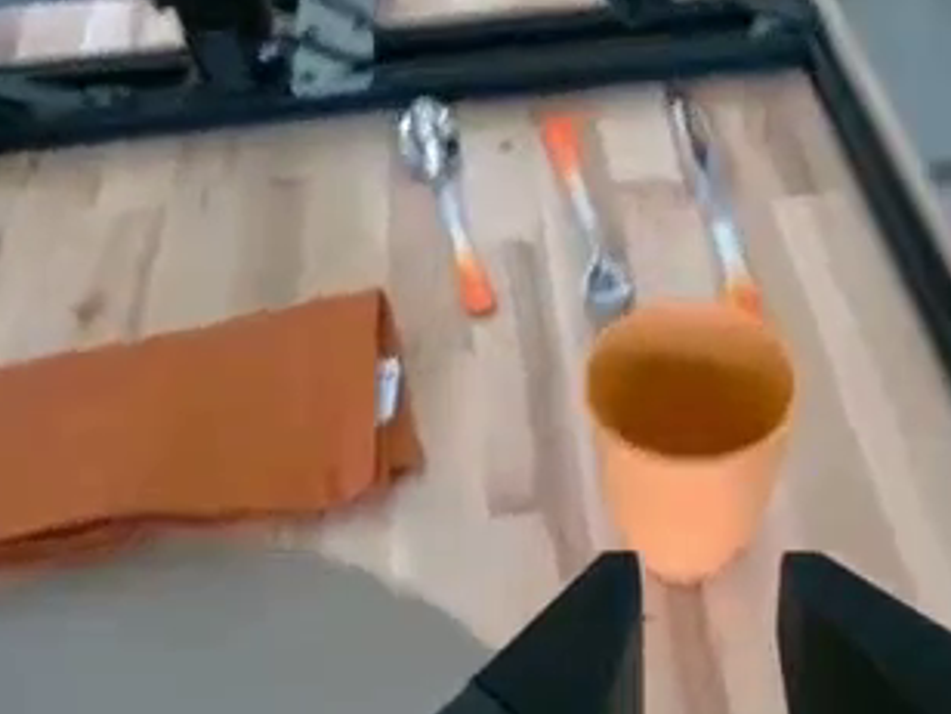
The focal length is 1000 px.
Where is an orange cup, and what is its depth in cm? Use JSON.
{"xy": [687, 366], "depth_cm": 40.5}
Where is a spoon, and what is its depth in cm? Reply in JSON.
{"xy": [424, 131], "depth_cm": 60.5}
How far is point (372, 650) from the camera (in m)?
0.409
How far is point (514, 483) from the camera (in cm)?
46.2
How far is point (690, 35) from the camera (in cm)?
68.0
